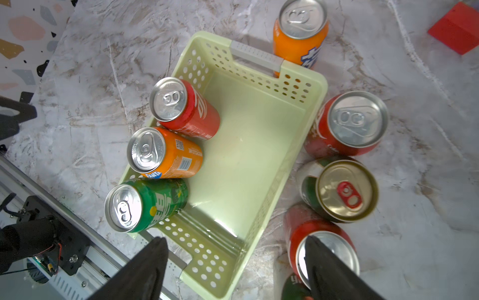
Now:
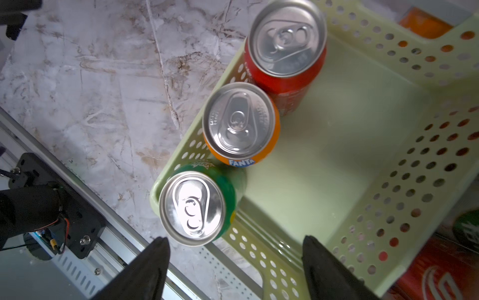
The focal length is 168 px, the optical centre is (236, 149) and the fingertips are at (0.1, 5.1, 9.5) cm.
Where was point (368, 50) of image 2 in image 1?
[257, 86]
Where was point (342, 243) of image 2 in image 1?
[257, 224]
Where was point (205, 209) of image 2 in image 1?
[131, 207]
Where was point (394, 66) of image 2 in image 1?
[275, 94]
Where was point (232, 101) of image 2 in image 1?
[143, 139]
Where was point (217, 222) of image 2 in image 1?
[138, 214]
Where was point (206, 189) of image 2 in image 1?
[132, 194]
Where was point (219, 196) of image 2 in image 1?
[138, 197]
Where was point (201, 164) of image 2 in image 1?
[131, 180]
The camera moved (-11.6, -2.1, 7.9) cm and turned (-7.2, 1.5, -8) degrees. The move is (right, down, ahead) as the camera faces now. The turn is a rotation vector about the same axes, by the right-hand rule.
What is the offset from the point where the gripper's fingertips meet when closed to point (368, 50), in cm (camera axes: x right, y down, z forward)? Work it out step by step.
Match in image 1: (257, 86)
Lens distortion: small
Corrected for the turn = (257, 86) rotated by (7.2, -1.5, 8) degrees = (264, 64)
Shift in x = 264 - 368 = -104 px
Pixels from centre = 264 - 236 = 28 px
Depth = (focal length * move right - pixels from centre * move ahead) / shift = (168 * (-11.6) - 28 * 7.9) / (-104) = (-1948.8 - 221.2) / (-104) = -2170 / (-104) = 20.9 cm
Right of the camera: about 16.5 cm
Down from the camera: about -11.4 cm
Offset = (right, down, depth) - fingertips = (16.5, -11.4, 20.9) - (0.1, 5.1, 9.5) = (16.4, -16.5, 11.4) cm
Between the fingers? no
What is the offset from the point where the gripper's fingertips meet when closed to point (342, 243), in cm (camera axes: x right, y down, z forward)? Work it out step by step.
Match in image 1: (257, 224)
Lens distortion: small
Corrected for the turn = (257, 224) rotated by (7.2, -1.5, 8) degrees = (243, 202)
Shift in x = 243 - 342 = -99 px
Pixels from centre = 243 - 236 = 7 px
Depth = (focal length * move right - pixels from centre * move ahead) / shift = (168 * (-11.6) - 7 * 7.9) / (-99) = (-1948.8 - 55.3) / (-99) = -2004.1 / (-99) = 20.2 cm
Right of the camera: about 12.8 cm
Down from the camera: about 10.5 cm
Offset = (right, down, depth) - fingertips = (12.8, 10.5, 20.2) - (0.1, 5.1, 9.5) = (12.7, 5.4, 10.7) cm
Between the fingers? no
